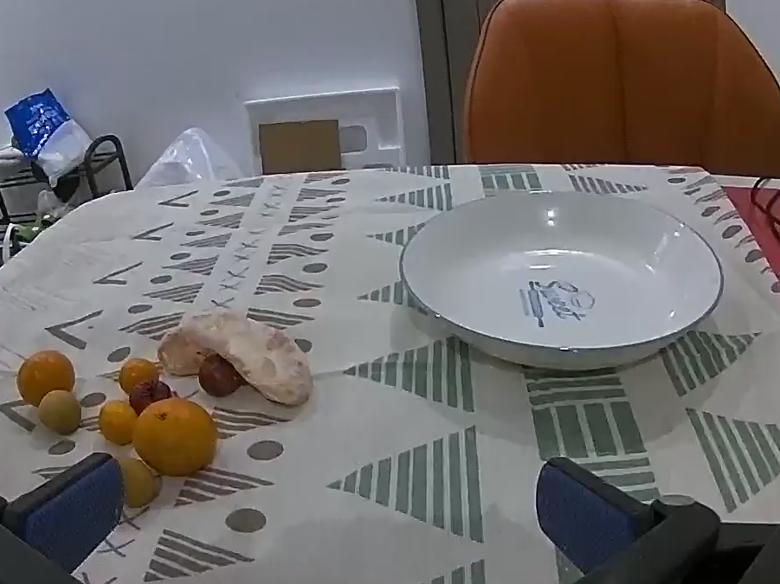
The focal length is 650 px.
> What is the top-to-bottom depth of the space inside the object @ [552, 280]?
approximately 33 mm
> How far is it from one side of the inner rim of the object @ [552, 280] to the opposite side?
approximately 191 mm
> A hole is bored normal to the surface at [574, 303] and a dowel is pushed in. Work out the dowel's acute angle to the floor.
approximately 88 degrees
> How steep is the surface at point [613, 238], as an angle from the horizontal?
approximately 38 degrees
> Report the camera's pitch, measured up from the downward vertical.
approximately 60 degrees
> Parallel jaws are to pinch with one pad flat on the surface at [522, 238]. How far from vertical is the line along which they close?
approximately 38 degrees
